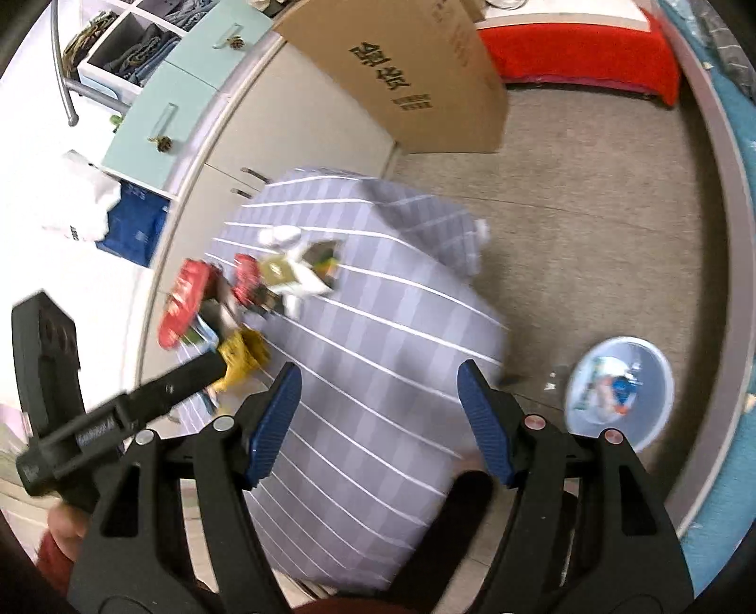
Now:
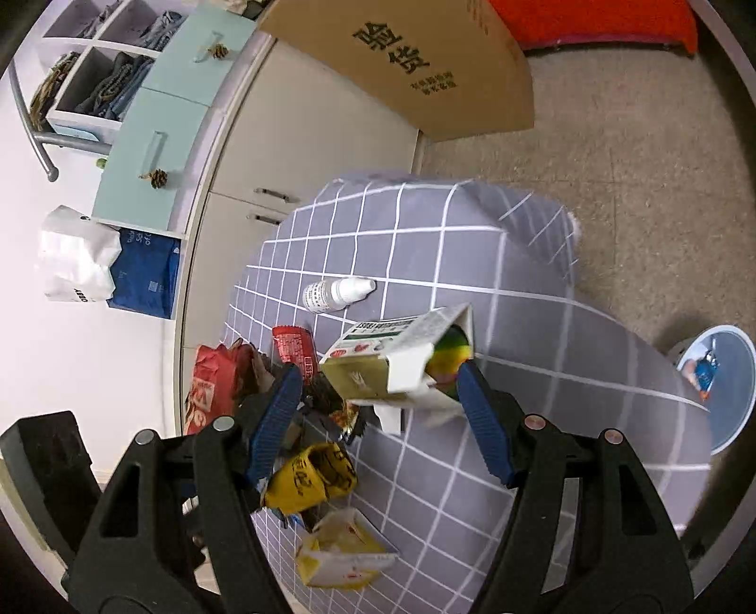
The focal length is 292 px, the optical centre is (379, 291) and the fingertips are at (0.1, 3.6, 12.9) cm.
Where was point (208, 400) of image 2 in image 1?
[184, 294]
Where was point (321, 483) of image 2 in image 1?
[245, 354]
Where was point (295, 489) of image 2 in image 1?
[226, 360]
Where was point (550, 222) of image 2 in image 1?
[445, 218]
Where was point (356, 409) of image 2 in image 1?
[276, 297]
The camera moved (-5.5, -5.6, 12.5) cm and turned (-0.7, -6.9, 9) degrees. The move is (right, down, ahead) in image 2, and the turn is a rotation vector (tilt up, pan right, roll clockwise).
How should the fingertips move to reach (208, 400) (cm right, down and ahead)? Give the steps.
Match in image 1: (184, 294)
Lens distortion: too large to triangulate
Depth by eye ≈ 19.7 cm
Right of the camera ≈ -14.1 cm
Down from the camera ≈ 9.0 cm
From the fingertips = (right, down, depth) - fingertips = (-14.1, 9.0, 19.7) - (0.1, 3.6, 12.9) = (-14.2, 5.4, 6.8) cm
Between the fingers? no
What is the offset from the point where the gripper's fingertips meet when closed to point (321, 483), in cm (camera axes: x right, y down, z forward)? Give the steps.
Match in image 1: (245, 354)
Lens distortion: too large to triangulate
Depth by eye ≈ 17.1 cm
Right of the camera ≈ -4.1 cm
Down from the camera ≈ 13.6 cm
From the fingertips = (right, down, depth) - fingertips = (-4.1, 13.6, 17.1) - (0.1, 3.6, 12.9) = (-4.2, 10.0, 4.2) cm
Between the fingers? no
